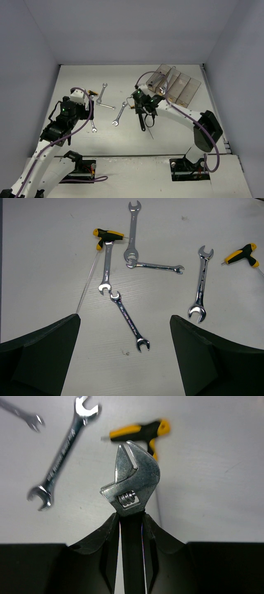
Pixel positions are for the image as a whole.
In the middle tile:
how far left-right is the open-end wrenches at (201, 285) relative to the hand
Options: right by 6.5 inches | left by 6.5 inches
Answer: right by 6.5 inches
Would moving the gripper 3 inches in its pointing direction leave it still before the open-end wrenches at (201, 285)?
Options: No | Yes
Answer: Yes
